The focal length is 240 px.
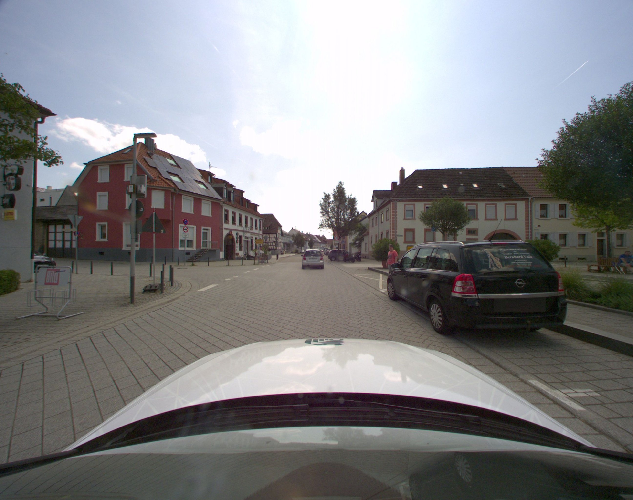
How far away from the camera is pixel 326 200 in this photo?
30459 mm

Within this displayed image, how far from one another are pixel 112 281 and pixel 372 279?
40.5 ft

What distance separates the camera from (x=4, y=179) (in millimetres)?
9579

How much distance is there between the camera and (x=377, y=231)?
3404cm

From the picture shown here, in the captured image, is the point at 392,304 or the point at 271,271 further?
the point at 271,271

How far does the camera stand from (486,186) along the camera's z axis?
27290mm

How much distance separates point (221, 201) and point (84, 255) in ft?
49.2

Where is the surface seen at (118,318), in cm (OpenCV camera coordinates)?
(-465, 157, 543)

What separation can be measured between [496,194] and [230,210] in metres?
33.2

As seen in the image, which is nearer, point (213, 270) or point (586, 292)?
point (586, 292)

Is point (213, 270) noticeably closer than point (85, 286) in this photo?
No

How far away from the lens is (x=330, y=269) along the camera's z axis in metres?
18.0

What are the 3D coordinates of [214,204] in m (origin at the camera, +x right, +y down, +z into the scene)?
(-13.58, -5.59, 30.18)

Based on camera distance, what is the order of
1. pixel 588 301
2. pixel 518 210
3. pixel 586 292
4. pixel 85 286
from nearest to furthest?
pixel 588 301, pixel 586 292, pixel 85 286, pixel 518 210

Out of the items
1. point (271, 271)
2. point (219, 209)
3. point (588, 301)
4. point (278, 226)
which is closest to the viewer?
point (588, 301)

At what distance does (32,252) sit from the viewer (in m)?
10.4

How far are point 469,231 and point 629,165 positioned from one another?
24.1 meters

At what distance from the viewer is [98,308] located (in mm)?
6189

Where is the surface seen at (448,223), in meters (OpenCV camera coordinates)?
(6.48, -1.26, 12.06)

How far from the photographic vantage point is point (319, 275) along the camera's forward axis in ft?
44.5

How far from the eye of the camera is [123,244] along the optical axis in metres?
24.4

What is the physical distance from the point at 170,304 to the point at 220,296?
1427mm

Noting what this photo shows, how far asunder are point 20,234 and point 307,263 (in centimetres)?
1434
